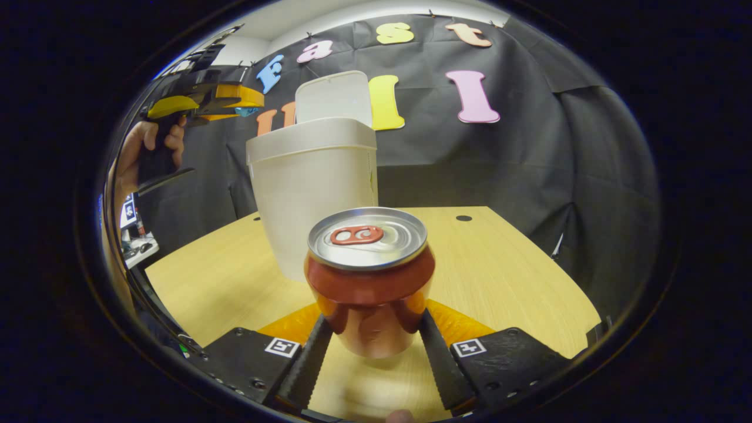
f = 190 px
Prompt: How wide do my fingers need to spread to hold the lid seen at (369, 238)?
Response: 0.055 m wide.

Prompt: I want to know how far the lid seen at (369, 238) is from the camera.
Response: Depth: 0.083 m.

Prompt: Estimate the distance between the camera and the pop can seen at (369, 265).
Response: It's 0.069 m away.

